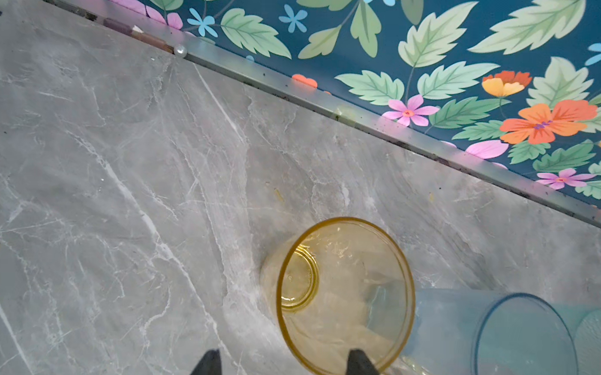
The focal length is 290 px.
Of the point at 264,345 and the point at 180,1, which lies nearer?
the point at 264,345

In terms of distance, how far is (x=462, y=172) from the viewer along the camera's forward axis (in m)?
0.409

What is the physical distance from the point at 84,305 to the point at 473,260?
416 mm

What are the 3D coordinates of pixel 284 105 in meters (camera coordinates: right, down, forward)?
(-0.019, -0.085, 0.328)

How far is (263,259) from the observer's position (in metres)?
0.288

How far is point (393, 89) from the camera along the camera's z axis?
0.339m

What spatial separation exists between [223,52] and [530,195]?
457 mm

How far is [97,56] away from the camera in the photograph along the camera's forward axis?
0.925 feet

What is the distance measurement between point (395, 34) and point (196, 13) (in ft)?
0.663

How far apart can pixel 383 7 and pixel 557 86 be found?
7.17 inches

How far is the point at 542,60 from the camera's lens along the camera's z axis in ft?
0.878

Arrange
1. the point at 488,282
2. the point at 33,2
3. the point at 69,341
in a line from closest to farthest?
1. the point at 69,341
2. the point at 33,2
3. the point at 488,282

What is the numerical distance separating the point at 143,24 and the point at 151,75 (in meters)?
0.070

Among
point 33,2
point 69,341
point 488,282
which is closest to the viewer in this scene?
point 69,341

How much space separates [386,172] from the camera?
0.349m

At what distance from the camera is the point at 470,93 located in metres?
0.317

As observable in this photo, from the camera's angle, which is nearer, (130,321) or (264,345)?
(130,321)

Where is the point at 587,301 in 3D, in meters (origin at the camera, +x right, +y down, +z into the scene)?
(0.382, 0.143, 0.397)

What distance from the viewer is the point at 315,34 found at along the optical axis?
0.294 meters

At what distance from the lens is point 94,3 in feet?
1.014

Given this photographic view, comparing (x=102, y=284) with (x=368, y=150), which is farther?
(x=368, y=150)

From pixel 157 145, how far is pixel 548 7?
0.339 m

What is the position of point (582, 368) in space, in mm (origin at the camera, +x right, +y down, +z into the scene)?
(220, 132, 228)
